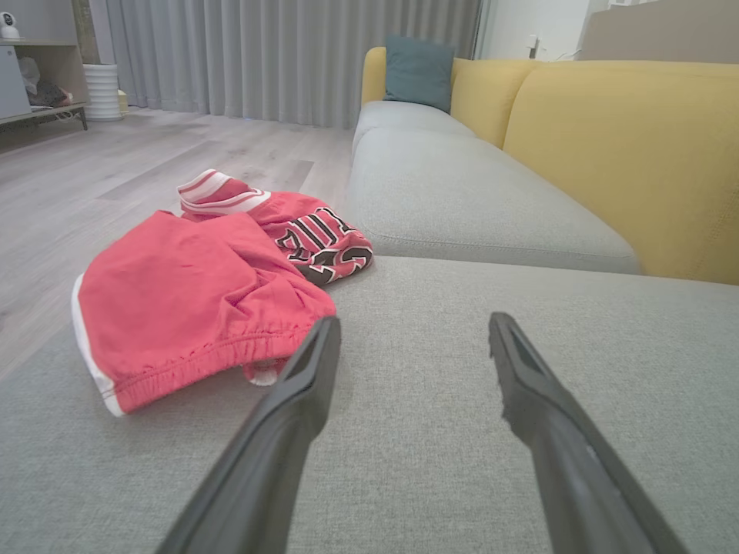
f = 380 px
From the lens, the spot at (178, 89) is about 344.3 centimeters away.
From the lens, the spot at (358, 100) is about 349.6 centimeters away.
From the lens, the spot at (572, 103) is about 103.1 centimeters away.
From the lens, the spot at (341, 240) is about 39.6 centimeters away.
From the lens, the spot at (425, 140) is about 125.0 centimeters away.
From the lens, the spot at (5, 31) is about 222.8 centimeters away.
